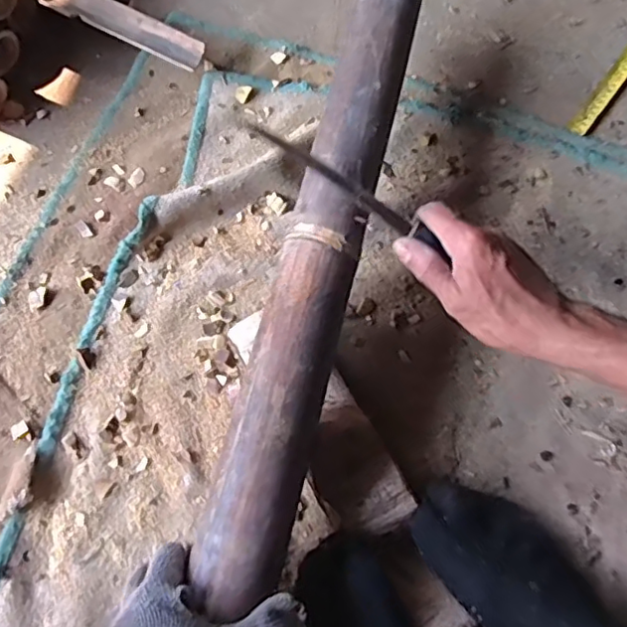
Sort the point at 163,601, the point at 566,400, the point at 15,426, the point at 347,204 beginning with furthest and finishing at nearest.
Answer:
the point at 566,400 > the point at 15,426 > the point at 347,204 > the point at 163,601

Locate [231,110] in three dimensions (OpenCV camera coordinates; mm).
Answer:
(-95, -233, 659)

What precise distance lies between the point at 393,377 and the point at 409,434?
0.053m

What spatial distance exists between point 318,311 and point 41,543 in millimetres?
320

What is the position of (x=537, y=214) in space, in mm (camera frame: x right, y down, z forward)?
(236, -110, 664)

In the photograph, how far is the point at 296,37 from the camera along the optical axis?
0.706 metres

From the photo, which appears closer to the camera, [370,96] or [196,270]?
[370,96]

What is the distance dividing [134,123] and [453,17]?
41.3cm

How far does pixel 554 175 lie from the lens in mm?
677

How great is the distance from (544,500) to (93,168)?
55.0 cm

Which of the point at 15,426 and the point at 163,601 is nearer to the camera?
the point at 163,601

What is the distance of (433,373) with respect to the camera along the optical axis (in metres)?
0.621

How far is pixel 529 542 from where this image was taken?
22.30 inches

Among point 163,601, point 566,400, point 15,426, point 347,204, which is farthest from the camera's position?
point 566,400

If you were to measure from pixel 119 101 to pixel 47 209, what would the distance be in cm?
15.2

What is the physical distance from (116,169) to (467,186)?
1.271 ft

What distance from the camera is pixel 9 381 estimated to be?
0.579 meters

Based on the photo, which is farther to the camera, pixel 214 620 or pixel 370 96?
pixel 370 96

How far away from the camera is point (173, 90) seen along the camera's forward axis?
667 mm

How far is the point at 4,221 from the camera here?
0.616m

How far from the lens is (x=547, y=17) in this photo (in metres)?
0.735

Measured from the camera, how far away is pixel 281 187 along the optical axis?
0.631 meters

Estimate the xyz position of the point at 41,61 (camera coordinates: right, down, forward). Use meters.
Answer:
(-0.330, -0.304, 0.660)
